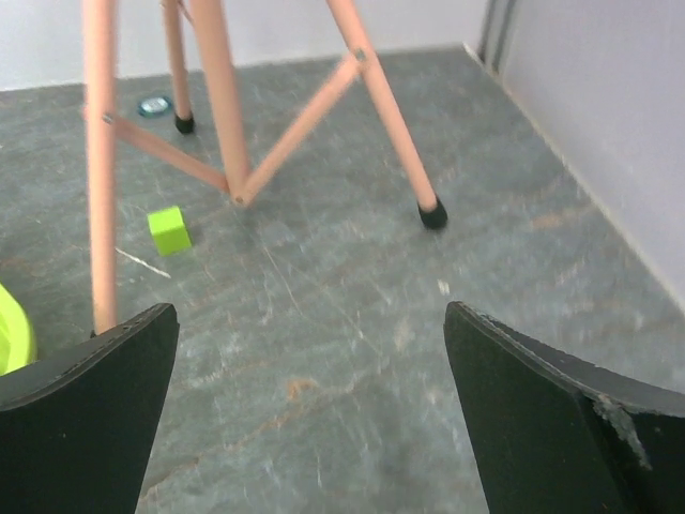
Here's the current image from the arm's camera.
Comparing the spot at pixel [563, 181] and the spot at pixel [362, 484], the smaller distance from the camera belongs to the spot at pixel [362, 484].
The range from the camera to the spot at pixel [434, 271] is 34.2 cm.
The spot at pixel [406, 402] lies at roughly 27.4 cm from the camera.
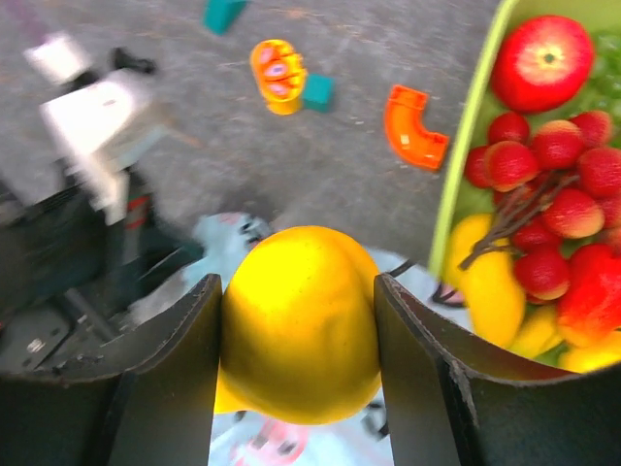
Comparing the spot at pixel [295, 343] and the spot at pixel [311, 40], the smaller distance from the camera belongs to the spot at pixel [295, 343].
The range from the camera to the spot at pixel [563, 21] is 32.8 cm.
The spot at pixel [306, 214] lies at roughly 40.3 cm from the camera.
